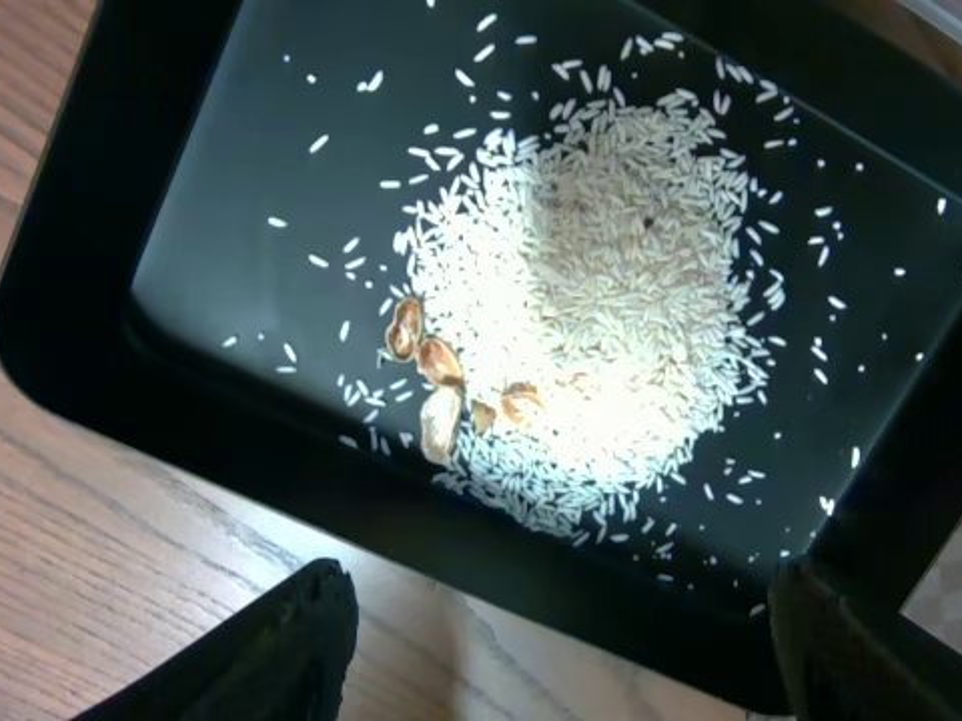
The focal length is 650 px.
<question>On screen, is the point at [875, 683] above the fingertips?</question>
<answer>No.</answer>
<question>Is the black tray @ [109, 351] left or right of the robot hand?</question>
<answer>Pretty sure it's left.</answer>
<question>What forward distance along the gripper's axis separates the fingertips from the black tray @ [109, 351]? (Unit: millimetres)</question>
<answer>That'd be 110mm.</answer>
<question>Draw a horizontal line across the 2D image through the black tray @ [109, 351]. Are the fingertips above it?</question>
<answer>No.</answer>
